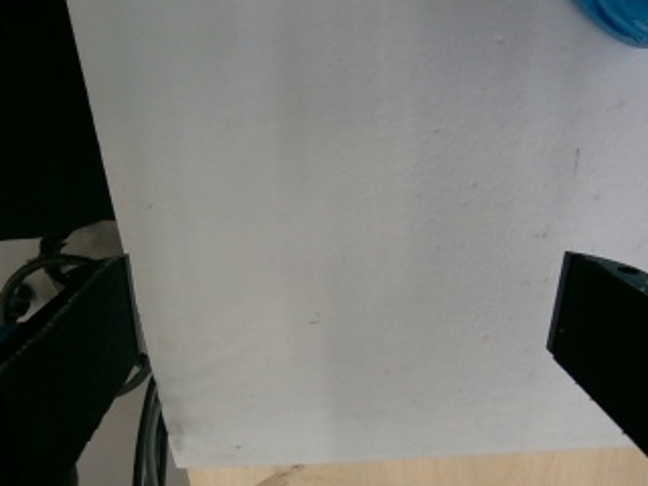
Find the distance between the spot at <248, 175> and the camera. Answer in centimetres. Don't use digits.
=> Twenty-two centimetres.
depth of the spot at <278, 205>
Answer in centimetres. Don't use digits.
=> Twenty-three centimetres.
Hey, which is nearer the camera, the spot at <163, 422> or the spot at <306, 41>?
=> The spot at <306, 41>.
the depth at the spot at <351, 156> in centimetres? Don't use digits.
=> Twenty-two centimetres.
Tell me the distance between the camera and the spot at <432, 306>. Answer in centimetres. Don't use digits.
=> Twenty-five centimetres.
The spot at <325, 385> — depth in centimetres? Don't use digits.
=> Twenty-six centimetres.
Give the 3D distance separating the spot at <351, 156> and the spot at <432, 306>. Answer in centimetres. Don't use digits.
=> Ten centimetres.
